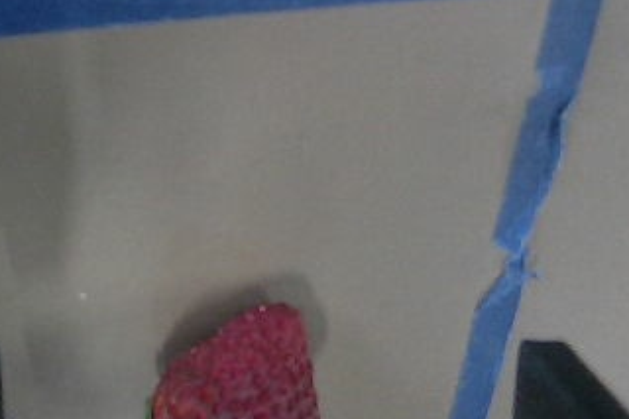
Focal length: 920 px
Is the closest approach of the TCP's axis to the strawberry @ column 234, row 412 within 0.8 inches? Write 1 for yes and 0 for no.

1

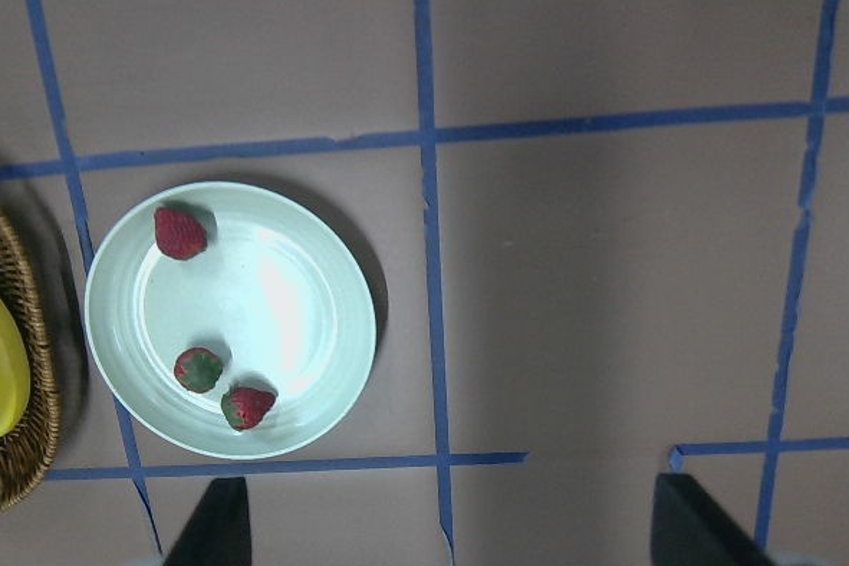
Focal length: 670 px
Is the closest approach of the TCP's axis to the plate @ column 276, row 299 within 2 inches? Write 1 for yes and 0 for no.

0

